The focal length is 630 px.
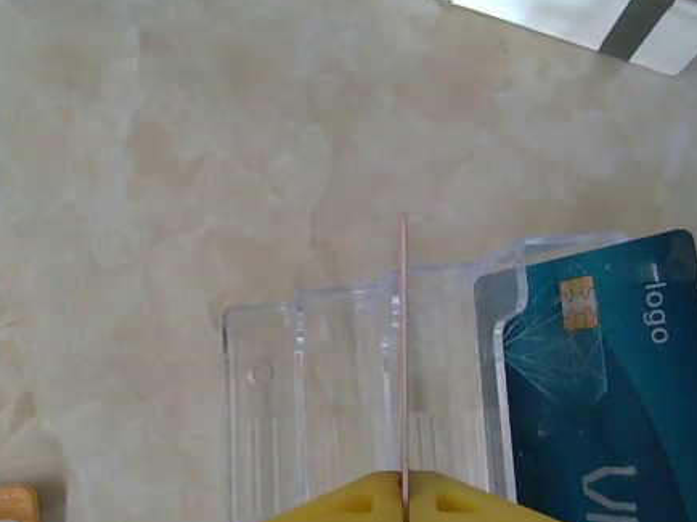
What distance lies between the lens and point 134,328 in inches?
8.78

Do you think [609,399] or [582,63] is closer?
[609,399]

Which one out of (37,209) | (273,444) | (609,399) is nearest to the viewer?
(609,399)

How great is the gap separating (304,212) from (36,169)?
9.8cm

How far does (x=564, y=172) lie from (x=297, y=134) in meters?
0.100

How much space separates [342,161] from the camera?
234 millimetres

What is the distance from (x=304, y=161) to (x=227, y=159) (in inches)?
1.11

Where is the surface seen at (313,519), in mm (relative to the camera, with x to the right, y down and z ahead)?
(-4, 31, 76)

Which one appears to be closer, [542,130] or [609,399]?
[609,399]

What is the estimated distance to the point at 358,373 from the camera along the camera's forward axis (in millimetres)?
217

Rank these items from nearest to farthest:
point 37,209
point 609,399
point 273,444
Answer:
point 609,399
point 273,444
point 37,209

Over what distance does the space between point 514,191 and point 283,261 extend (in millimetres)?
88

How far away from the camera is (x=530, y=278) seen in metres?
0.141

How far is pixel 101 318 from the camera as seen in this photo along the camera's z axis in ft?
0.735

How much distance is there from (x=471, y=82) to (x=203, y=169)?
0.106 m

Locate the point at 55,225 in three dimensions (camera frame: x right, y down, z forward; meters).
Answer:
(-0.104, -0.012, 0.232)

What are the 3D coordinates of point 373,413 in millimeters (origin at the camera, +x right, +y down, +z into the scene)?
(9, 52, 214)

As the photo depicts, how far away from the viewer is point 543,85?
0.783 feet

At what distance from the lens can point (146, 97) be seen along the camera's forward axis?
9.52 inches

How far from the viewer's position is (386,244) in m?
0.227

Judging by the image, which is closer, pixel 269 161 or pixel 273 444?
pixel 273 444

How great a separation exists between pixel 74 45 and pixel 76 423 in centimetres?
14.0

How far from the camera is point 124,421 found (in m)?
0.216
